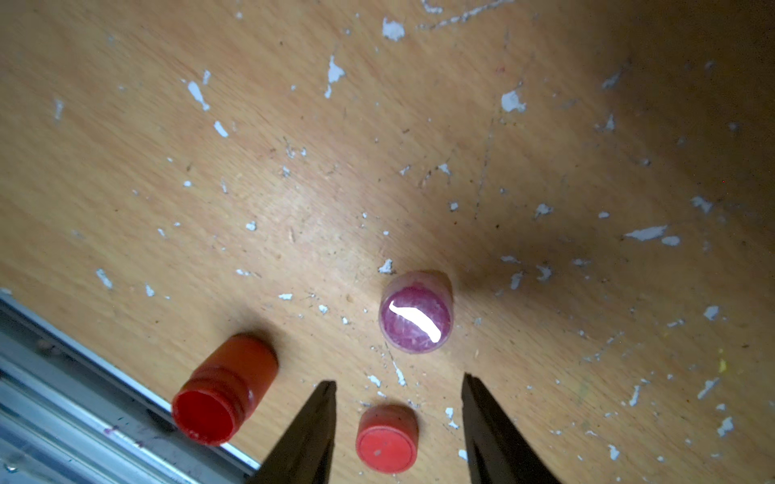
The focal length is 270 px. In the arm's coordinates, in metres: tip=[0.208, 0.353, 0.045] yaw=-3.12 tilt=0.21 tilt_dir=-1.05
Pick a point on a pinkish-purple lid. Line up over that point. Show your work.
Pinkish-purple lid: at (416, 311)
Going straight down, the gripper lands at: (399, 347)
Offset right in the image ≈ 0.006 m
Offset up in the image ≈ 0.017 m
Image right, in the arm's axes = (cos(yaw), sin(yaw)) = (cos(-3.12), sin(-3.12)) = (-1.000, -0.022)
Image up, in the arm's axes = (-sin(yaw), cos(yaw)) = (0.022, -1.000)
Move = offset right × image right + offset up × image up = 0.006 × (-1.000, -0.022) + 0.017 × (0.022, -1.000) = (-0.006, -0.017) m
Goal = tip + move = (0.208, 0.353) + (-0.006, -0.017) = (0.202, 0.336) m
Distance to move = √((-0.006)² + (-0.017)²) = 0.018 m
Lined up before the move (within 0.02 m)? 0.018 < 0.02, so yes
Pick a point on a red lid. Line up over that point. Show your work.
Red lid: at (388, 440)
Going straight down, the gripper lands at: (399, 347)
Offset right in the image ≈ -0.006 m
Offset up in the image ≈ -0.057 m
Image right, in the arm's axes = (cos(yaw), sin(yaw)) = (cos(-3.12), sin(-3.12)) = (-1.000, -0.022)
Image up, in the arm's axes = (-sin(yaw), cos(yaw)) = (0.022, -1.000)
Move = offset right × image right + offset up × image up = -0.006 × (-1.000, -0.022) + (-0.057) × (0.022, -1.000) = (0.005, 0.057) m
Goal = tip + move = (0.208, 0.353) + (0.005, 0.057) = (0.213, 0.410) m
Distance to move = √(0.005² + 0.057²) = 0.057 m
Lined up before the move (within 0.02 m)? 0.057 ≥ 0.02, so no
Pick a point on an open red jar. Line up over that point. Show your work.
Open red jar: at (226, 398)
Going straight down, the gripper lands at: (399, 347)
Offset right in the image ≈ -0.074 m
Offset up in the image ≈ -0.019 m
Image right, in the arm's axes = (cos(yaw), sin(yaw)) = (cos(-3.12), sin(-3.12)) = (-1.000, -0.022)
Image up, in the arm's axes = (-sin(yaw), cos(yaw)) = (0.022, -1.000)
Move = offset right × image right + offset up × image up = -0.074 × (-1.000, -0.022) + (-0.019) × (0.022, -1.000) = (0.074, 0.021) m
Goal = tip + move = (0.208, 0.353) + (0.074, 0.021) = (0.282, 0.374) m
Distance to move = √(0.074² + 0.021²) = 0.077 m
Lined up before the move (within 0.02 m)? 0.077 ≥ 0.02, so no
